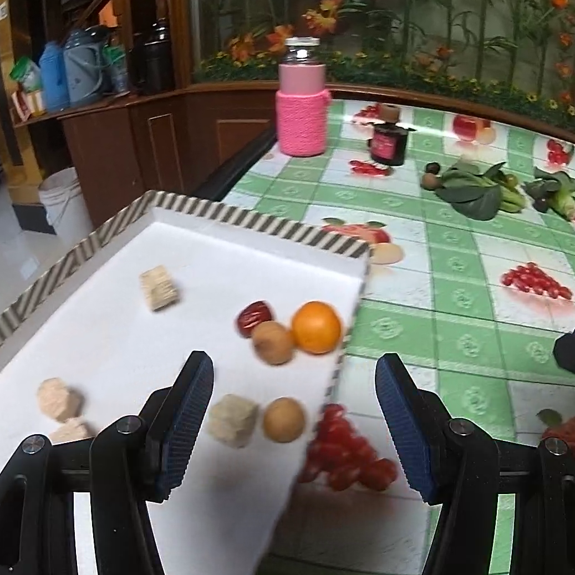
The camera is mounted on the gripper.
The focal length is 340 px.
Input: Would the white tray @ column 163, row 248 sit on the right once the photo is rotated through 180 degrees?
Output: Yes.
Input: Which way should the white tray @ column 163, row 248 slide to reach the nearer side edge of the photo, right or left?
Output: Left.
